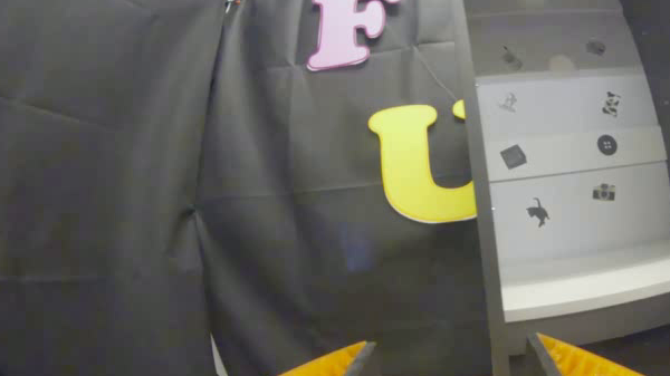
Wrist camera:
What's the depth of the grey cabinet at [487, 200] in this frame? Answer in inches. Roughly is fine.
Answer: Estimated at 12 inches.
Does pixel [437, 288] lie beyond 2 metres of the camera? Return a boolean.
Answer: false
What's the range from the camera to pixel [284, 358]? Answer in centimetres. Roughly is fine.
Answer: Approximately 95 centimetres.
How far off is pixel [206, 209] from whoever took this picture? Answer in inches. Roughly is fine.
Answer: Approximately 40 inches.
